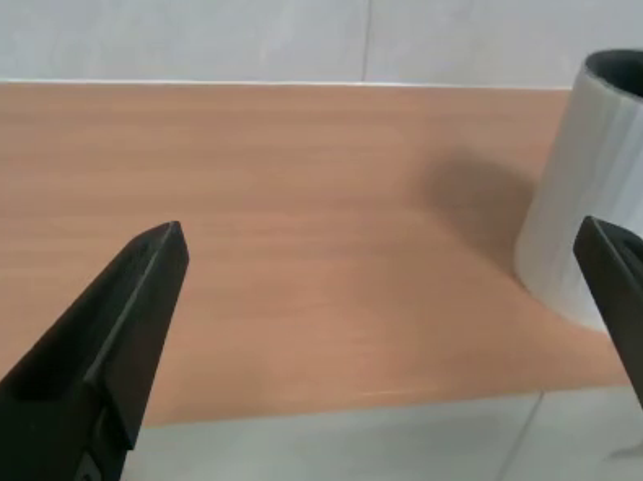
(1) Say whether the spot at [407, 195] sits closer to the lens than the spot at [606, 39] does.
Solution: Yes
(2) camera distance: the holder at pixel [642, 189] less than the spot at [72, 208]?
Solution: Yes
(3) Relative to the spot at [551, 236], how far back does the spot at [170, 163] sit?
Solution: Close to 198 mm.
(4) What's the z-distance of the spot at [222, 246] from the camera?
Solution: It's roughly 499 mm from the lens.
(5) Checking: how far is the spot at [49, 234] from my camera right now?
Solution: I'd estimate 504 mm.
